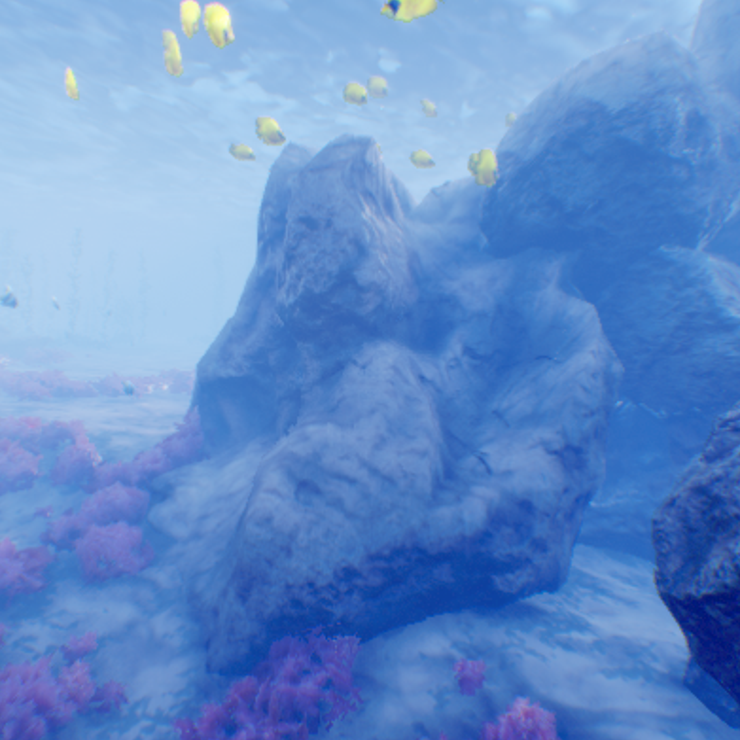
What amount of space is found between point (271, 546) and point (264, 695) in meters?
1.79

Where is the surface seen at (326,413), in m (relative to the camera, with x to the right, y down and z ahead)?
(-0.72, 0.69, 9.56)

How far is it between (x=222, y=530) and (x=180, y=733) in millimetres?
3298

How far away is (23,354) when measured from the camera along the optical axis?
30205 millimetres

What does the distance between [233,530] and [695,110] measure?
1035cm

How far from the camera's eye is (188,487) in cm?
1087

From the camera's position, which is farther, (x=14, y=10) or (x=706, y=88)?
(x=14, y=10)

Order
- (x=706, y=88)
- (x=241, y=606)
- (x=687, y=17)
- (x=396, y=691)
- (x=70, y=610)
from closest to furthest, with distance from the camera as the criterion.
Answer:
(x=396, y=691)
(x=241, y=606)
(x=70, y=610)
(x=706, y=88)
(x=687, y=17)

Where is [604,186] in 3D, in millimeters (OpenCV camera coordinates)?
(4052, -3214, 10914)

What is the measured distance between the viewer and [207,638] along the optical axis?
8385mm

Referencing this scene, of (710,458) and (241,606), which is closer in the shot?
(710,458)

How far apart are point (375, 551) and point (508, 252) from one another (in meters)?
6.52

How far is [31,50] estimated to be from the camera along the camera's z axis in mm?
22332

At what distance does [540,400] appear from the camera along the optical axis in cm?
1014

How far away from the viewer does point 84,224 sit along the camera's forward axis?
234ft

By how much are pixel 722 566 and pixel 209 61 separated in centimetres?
2415

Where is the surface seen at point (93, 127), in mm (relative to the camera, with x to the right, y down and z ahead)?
(-15208, -13263, 31974)

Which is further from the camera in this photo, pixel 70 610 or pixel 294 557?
pixel 70 610

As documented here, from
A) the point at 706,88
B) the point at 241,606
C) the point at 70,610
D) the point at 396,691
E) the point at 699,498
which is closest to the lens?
the point at 699,498

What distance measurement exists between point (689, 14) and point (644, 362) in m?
13.4

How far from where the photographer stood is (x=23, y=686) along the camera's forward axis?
7.07 metres

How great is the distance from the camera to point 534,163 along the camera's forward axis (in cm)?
1105

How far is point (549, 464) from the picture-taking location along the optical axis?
9.30 metres
